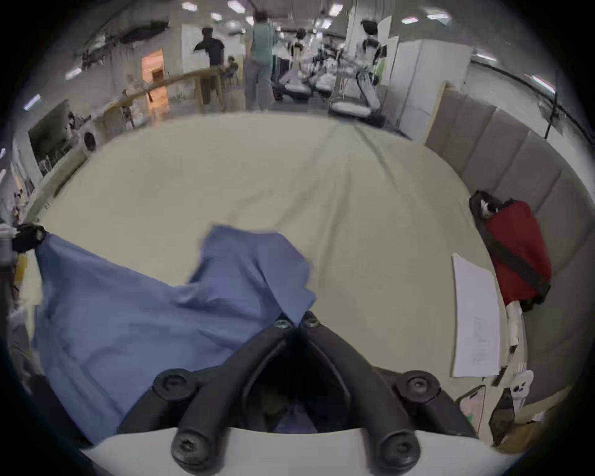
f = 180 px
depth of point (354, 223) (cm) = 26.2
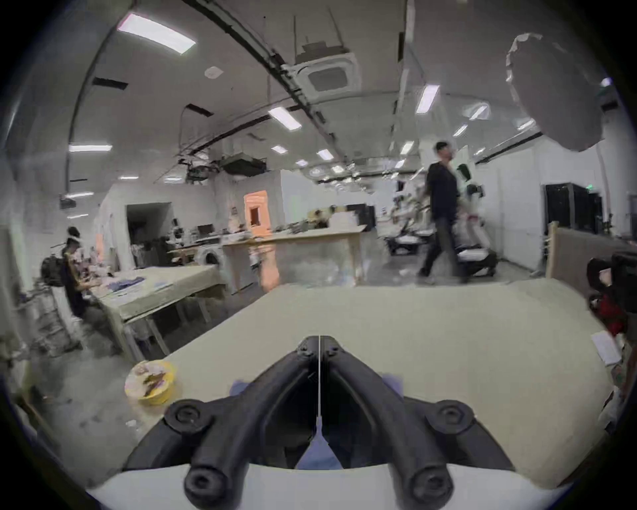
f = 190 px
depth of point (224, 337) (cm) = 71.6
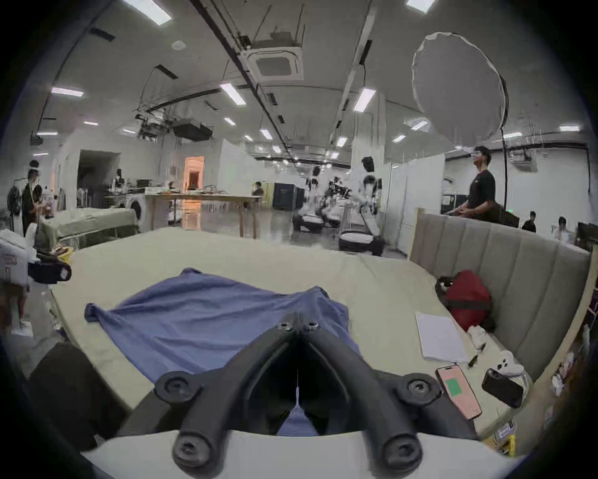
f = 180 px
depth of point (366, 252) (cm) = 247.9
